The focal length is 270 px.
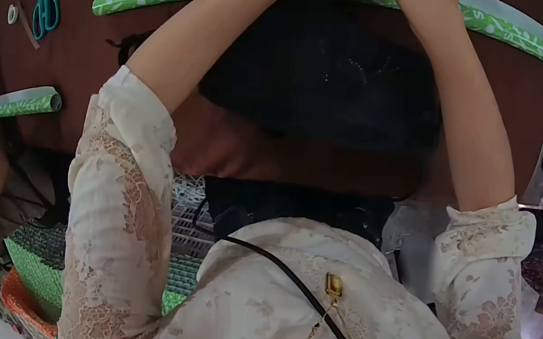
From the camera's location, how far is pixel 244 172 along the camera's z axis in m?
0.368

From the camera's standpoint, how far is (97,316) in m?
0.128

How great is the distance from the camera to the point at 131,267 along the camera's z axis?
0.158 meters

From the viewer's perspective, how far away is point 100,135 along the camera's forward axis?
0.176m

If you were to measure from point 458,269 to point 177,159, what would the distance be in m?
0.380

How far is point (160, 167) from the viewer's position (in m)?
0.197

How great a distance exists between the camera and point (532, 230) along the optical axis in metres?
0.176

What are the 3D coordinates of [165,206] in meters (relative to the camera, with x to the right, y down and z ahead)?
(-0.086, 0.030, 0.207)

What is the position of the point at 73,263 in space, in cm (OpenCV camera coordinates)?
(-13.3, 6.3, 14.0)

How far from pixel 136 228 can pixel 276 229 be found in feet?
0.693

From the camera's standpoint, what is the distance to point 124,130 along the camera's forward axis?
17.0 cm

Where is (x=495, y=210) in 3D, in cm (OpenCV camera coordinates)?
(22.0, 4.1, 20.1)

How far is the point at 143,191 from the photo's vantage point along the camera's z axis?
0.601 ft

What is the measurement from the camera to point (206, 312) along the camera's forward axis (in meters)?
0.176
